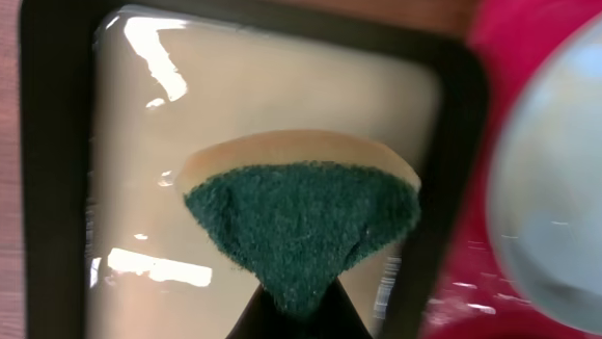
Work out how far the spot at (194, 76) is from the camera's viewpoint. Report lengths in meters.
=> From where the picture was taken, the spot at (194, 76) is about 0.164 meters away.
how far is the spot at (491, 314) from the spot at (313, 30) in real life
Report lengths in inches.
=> The spot at (313, 30) and the spot at (491, 314) sit about 7.7 inches from each other.
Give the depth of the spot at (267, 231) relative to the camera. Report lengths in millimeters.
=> The spot at (267, 231) appears at a camera distance of 72 millimeters.
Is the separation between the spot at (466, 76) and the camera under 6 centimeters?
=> No.
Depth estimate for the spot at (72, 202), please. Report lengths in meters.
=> From the lens, the spot at (72, 202) is about 0.166 meters away.
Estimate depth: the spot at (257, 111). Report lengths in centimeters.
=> The depth of the spot at (257, 111) is 16.9 centimeters.
